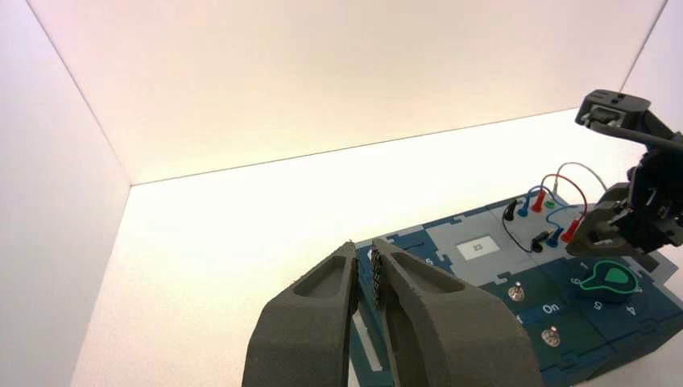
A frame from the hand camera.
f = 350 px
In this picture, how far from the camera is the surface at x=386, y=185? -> 58cm
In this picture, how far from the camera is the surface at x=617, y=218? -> 30cm
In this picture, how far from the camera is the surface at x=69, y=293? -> 41cm
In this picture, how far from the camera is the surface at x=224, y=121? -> 57cm
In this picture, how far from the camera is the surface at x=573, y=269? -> 41cm
